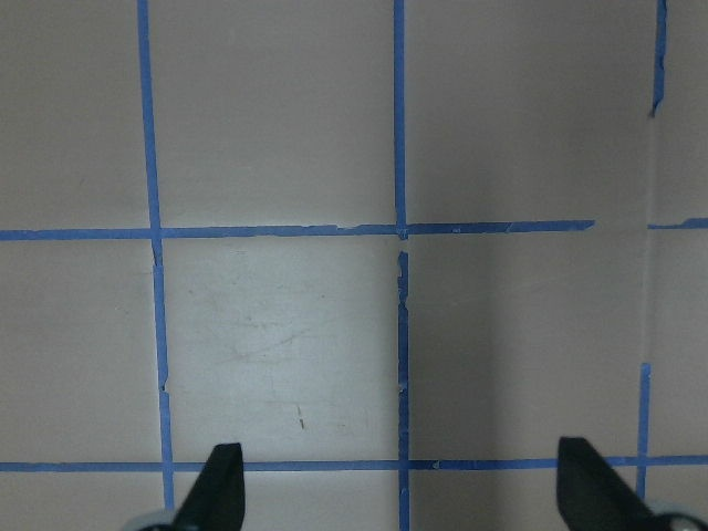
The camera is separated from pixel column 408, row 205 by 49.3 cm.
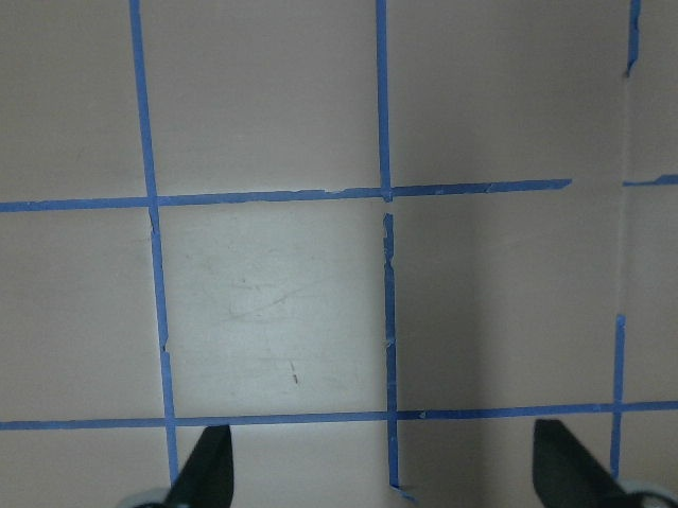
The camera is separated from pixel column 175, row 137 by 49.3 cm.
